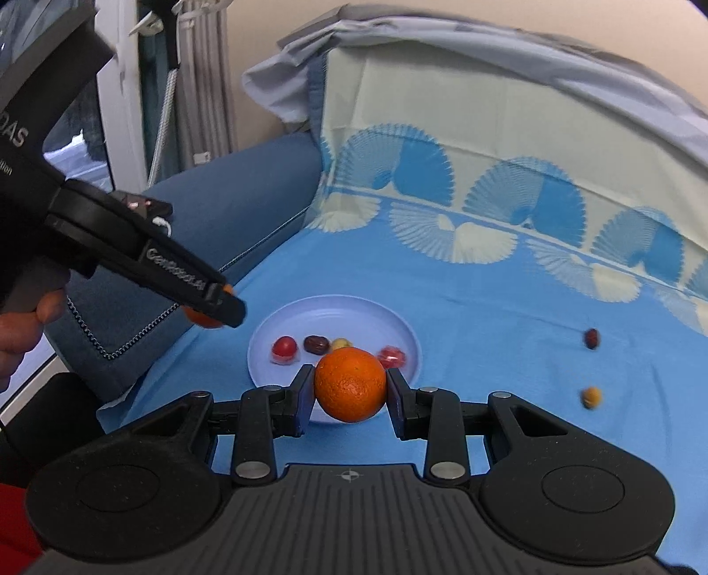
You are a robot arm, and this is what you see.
- depth margin point column 365, row 108 over point column 406, row 279: 4 inches
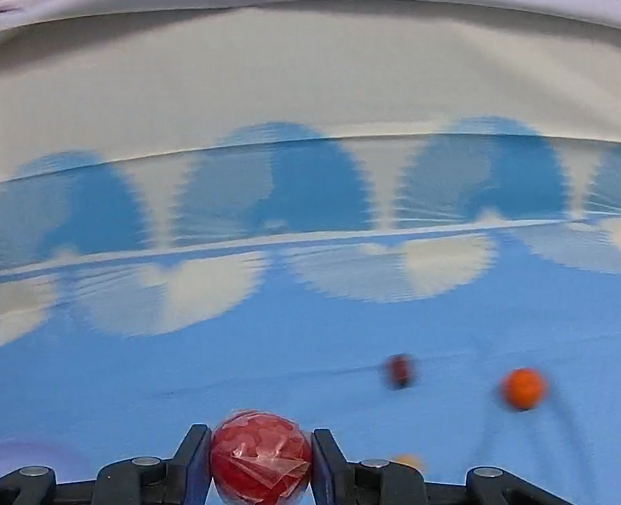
- depth margin point column 446, row 224 over point column 453, row 496: 24 inches
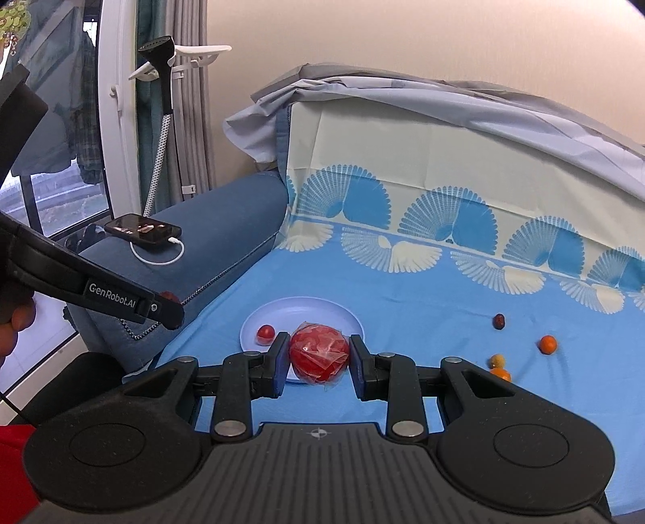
- depth margin point column 322, row 230 over point column 246, row 229: 7 inches
